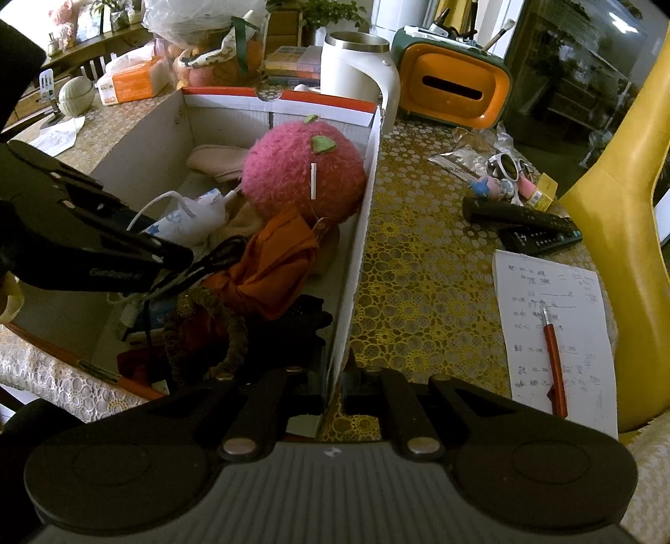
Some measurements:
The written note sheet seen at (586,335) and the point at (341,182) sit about 327 millimetres from each other.
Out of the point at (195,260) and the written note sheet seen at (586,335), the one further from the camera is the written note sheet seen at (586,335).
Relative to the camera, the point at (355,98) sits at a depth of 389 millimetres.
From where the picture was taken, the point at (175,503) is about 36 millimetres away.
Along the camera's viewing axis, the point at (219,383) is 80 millimetres out.
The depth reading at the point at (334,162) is 212 millimetres.
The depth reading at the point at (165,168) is 280 millimetres.
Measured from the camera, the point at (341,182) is 217 millimetres away.
